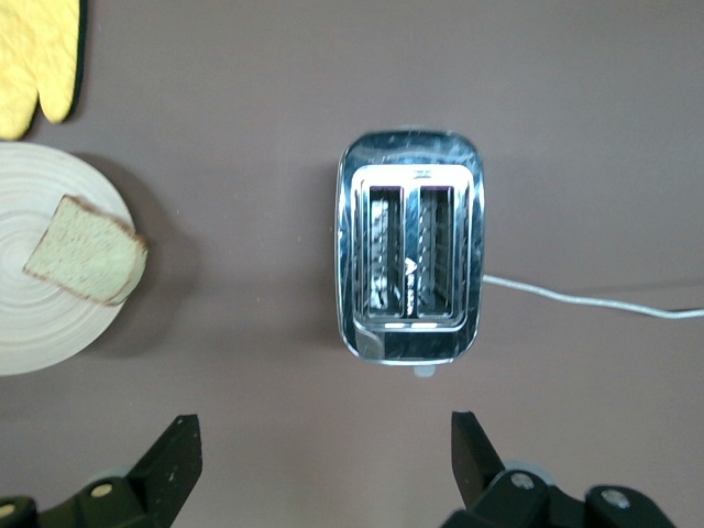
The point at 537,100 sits 59.9 centimeters from the camera.
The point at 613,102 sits 59.8 centimeters from the camera.
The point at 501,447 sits 65.4 centimeters from the camera.
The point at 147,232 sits 62.6 centimeters from the camera.
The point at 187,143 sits 61.0 centimeters from the camera.
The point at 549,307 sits 63.0 centimeters from the camera.
